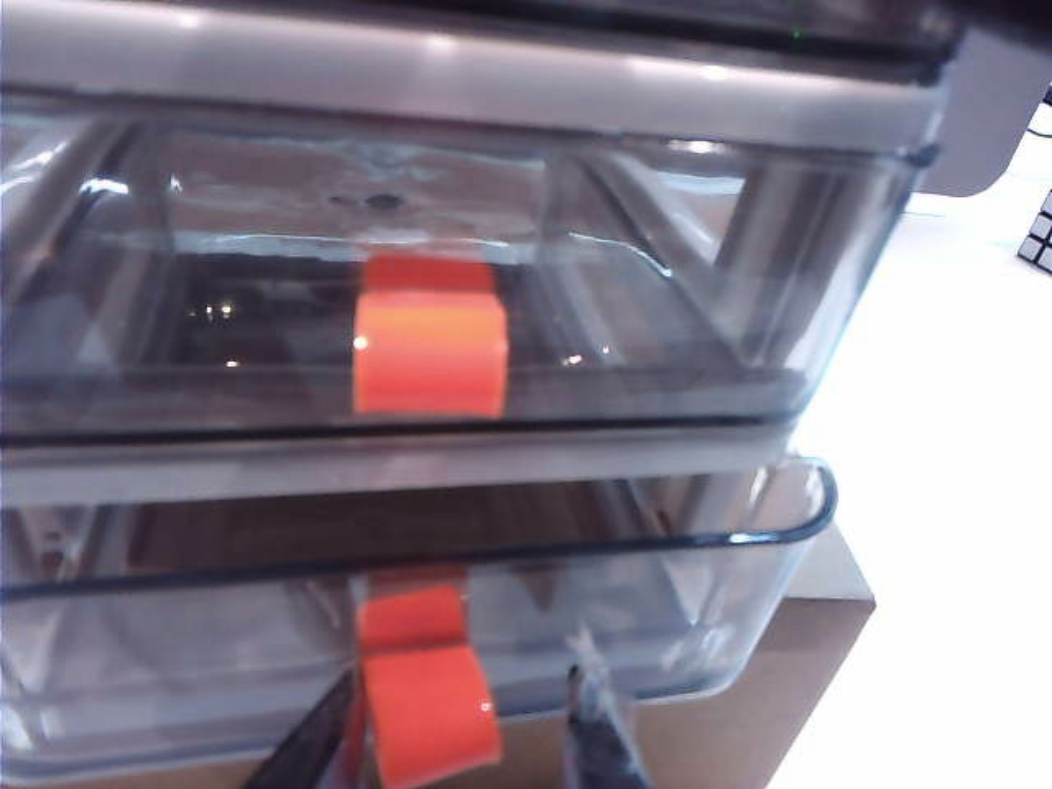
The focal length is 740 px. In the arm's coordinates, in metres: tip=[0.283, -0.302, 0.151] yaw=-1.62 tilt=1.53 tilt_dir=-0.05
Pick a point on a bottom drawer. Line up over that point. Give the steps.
Bottom drawer: at (188, 641)
Going straight down, the gripper lands at: (462, 719)
Error right in the picture ≈ -0.045 m
Error up in the picture ≈ 0.021 m
Picture right, in the arm's axes = (cos(yaw), sin(yaw)) = (cos(-1.62), sin(-1.62)) = (-0.049, -0.999)
Picture up, in the arm's axes = (-sin(yaw), cos(yaw)) = (0.999, -0.049)
Move = error right × picture right + error up × picture up = -0.045 × (-0.049, -0.999) + 0.021 × (0.999, -0.049) = (0.023, 0.044) m
New position = tip + move = (0.283, -0.302) + (0.023, 0.044) = (0.306, -0.258) m
Length of the move = √(0.023² + 0.044²) = 0.050 m
Already lined up (within 0.02 m)? 0.050 ≥ 0.02, so no
